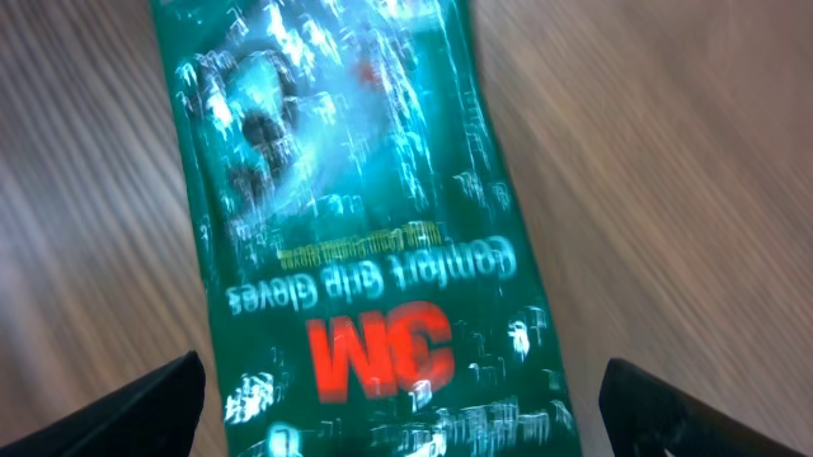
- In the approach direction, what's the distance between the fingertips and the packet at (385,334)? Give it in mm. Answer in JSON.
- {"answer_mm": 55}
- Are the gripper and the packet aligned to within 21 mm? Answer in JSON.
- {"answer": false}
